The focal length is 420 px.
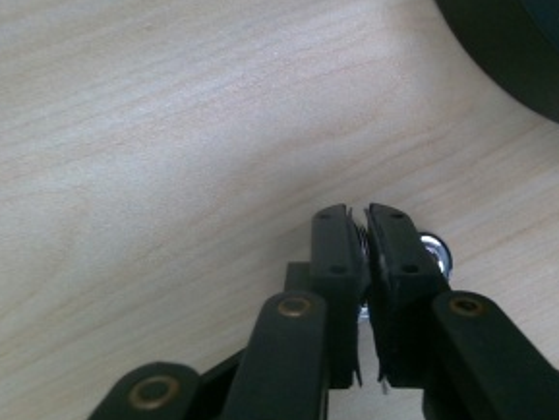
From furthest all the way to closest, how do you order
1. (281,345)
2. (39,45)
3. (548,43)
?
(39,45), (548,43), (281,345)

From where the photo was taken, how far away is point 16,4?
113 mm

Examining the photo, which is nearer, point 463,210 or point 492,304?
point 492,304

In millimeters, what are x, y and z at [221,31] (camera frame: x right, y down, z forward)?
(-15, -48, 114)

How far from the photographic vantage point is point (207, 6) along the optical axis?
11.3 cm

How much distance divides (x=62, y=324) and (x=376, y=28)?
0.394 feet

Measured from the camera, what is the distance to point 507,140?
0.121m

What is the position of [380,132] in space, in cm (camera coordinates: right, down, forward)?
(2.9, -2.2, 11.9)

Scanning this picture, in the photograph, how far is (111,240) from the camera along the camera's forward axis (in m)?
0.120

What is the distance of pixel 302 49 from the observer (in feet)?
0.377

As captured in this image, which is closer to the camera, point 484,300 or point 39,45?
point 484,300

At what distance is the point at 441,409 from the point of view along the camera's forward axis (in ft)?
0.223

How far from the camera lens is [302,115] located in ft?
0.384

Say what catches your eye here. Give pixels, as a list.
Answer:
- small shiny metal ring (434,250)

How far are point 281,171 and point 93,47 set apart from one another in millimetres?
58

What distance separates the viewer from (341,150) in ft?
0.390

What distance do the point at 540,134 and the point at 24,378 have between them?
0.166 m

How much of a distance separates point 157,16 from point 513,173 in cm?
11.1
